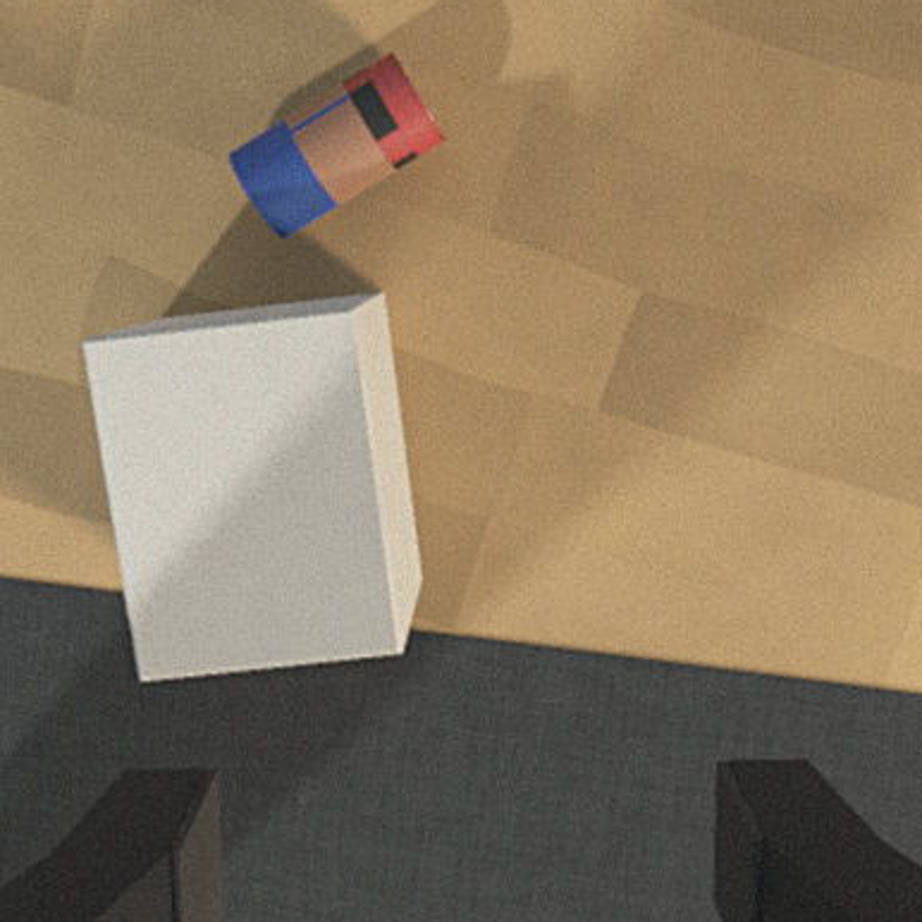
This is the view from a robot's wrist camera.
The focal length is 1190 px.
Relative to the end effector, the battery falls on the left.
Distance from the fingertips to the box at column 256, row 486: 15.9 centimetres.
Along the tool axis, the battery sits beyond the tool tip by 18.4 centimetres.
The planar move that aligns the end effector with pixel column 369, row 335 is 2.3 centimetres left and 3.8 centimetres up.
